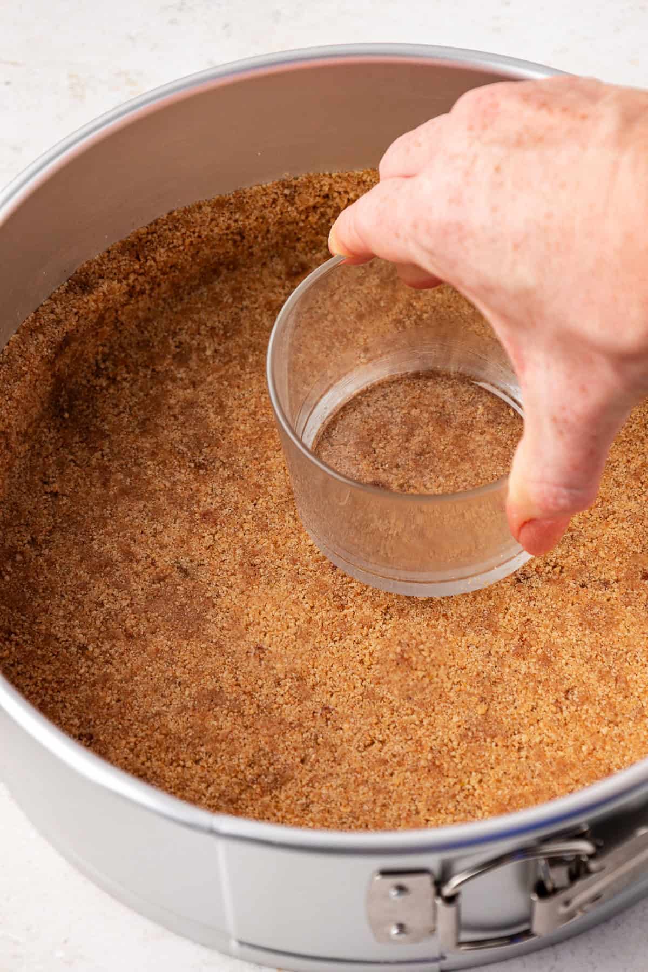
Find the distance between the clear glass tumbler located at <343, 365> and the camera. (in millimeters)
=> Around 554 millimeters
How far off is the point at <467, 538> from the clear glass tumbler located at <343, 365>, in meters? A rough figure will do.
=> Around 0.09 meters
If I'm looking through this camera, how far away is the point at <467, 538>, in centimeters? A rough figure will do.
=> Around 48 centimeters
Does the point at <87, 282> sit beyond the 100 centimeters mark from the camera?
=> No
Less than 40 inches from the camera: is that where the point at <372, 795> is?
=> Yes
